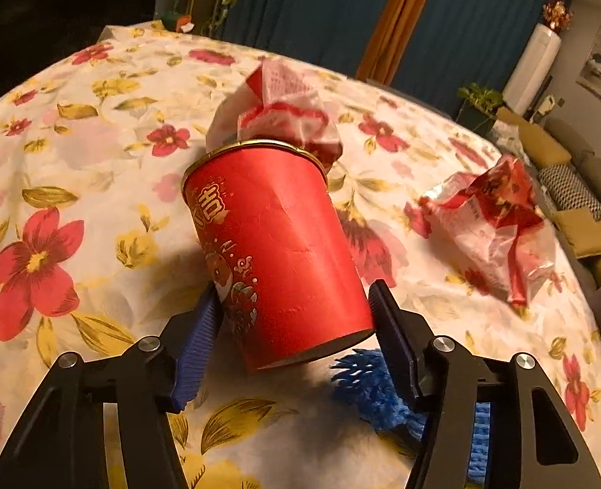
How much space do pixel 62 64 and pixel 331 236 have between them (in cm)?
44.7

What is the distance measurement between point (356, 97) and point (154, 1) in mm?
1653

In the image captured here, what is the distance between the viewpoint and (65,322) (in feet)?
0.350

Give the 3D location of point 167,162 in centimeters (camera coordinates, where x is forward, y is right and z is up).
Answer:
(19.7, -9.8, 5.9)

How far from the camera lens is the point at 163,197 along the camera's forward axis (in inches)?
6.93

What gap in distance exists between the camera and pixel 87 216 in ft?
0.481

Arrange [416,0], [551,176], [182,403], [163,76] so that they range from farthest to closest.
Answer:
[416,0] > [551,176] > [163,76] > [182,403]

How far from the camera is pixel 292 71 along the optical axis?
6.74 inches

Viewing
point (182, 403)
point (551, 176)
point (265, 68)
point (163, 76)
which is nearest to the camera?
point (182, 403)

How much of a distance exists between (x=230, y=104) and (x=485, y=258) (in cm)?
22.0

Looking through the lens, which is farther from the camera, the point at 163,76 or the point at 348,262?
the point at 163,76

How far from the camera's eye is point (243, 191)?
0.337ft

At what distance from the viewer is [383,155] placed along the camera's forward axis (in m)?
0.300

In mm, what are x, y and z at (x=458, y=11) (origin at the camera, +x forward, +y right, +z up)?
(2011, 1660, 2322)

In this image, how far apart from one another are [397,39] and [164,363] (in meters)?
3.304

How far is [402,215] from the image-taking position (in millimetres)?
240

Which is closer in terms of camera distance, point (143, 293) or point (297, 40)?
point (143, 293)

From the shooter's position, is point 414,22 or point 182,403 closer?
point 182,403

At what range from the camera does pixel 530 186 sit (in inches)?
8.17

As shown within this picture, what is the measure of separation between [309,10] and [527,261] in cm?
312.7

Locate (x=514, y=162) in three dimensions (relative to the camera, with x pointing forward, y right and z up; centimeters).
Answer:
(19.8, 18.5, 6.4)

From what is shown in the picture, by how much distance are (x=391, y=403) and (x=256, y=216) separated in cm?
8.9

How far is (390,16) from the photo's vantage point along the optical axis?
2.228 metres
